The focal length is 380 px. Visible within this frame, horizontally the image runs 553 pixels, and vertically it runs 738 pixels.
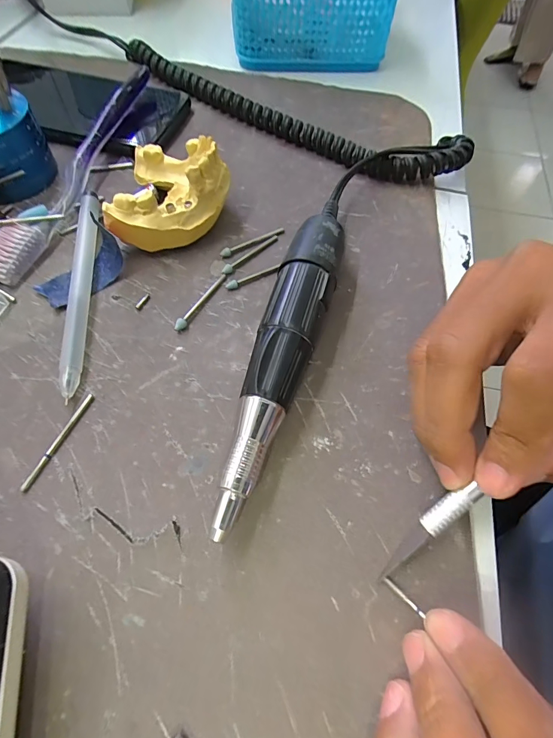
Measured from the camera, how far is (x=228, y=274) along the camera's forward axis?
20.6cm

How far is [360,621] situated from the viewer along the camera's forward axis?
0.433ft

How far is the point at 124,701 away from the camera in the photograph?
118 mm

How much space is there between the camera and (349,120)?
294 millimetres

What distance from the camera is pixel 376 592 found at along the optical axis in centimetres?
13.7

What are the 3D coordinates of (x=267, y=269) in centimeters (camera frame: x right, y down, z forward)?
(-0.5, -5.4, 20.8)

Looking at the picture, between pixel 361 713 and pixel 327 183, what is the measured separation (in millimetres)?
262

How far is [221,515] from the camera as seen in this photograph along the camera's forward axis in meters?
0.134

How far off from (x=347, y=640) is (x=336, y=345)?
119mm

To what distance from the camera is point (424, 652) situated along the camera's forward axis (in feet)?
0.383

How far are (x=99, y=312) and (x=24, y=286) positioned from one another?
44 mm

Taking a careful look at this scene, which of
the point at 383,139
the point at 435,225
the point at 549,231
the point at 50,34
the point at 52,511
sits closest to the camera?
the point at 52,511

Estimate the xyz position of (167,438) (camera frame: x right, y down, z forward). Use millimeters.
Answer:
(-46, 29, 161)

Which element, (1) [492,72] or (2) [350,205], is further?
(1) [492,72]

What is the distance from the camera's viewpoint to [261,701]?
12.0 centimetres

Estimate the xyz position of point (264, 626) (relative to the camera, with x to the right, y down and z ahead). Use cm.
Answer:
(-0.4, 8.7, 12.9)

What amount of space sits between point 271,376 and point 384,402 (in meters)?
0.057

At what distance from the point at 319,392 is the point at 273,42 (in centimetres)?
30.5

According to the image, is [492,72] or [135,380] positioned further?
[492,72]

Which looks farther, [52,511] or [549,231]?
[549,231]

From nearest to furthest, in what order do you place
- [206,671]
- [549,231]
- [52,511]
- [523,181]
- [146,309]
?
[206,671] → [52,511] → [146,309] → [549,231] → [523,181]

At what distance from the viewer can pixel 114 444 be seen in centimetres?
15.9

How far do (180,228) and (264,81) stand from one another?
0.643ft
